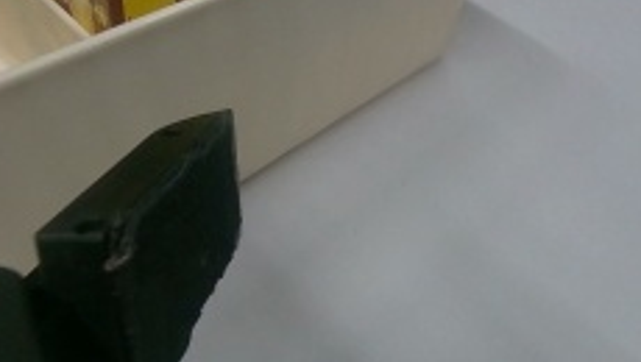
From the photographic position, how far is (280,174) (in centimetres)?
23.5

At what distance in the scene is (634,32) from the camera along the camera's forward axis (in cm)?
31.8

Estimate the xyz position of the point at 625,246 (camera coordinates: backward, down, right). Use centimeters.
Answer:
(-22.0, 2.6, 11.6)

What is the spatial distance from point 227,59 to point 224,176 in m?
0.09

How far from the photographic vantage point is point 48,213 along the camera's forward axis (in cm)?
15.7

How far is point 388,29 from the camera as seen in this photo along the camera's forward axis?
219mm

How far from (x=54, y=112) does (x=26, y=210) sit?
2.9 centimetres

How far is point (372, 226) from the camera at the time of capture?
0.22 metres

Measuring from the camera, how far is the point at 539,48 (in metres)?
0.30

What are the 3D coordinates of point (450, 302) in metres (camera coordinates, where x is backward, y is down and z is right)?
(-0.203, 0.040, 0.044)

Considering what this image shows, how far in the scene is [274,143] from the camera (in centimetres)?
22.1

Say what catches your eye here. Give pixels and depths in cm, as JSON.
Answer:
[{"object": "tray", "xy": [310, 23], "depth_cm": 18.2}]

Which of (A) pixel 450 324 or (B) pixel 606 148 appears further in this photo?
(B) pixel 606 148

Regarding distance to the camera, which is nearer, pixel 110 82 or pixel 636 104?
pixel 110 82

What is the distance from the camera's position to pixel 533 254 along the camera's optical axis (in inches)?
8.51

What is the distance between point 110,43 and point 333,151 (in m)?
0.12

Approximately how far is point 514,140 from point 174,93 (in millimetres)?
152
